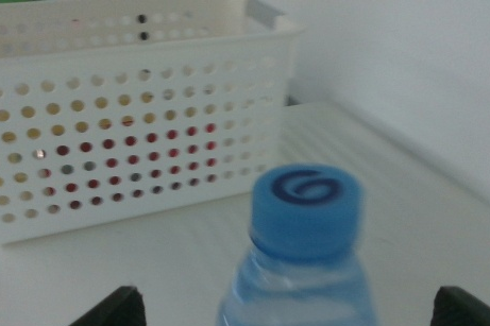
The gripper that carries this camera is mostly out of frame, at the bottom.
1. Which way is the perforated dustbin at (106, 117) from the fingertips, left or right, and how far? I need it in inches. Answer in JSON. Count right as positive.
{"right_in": -4.6}
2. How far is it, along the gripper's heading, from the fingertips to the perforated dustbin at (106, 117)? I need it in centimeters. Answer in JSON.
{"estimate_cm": 22.8}
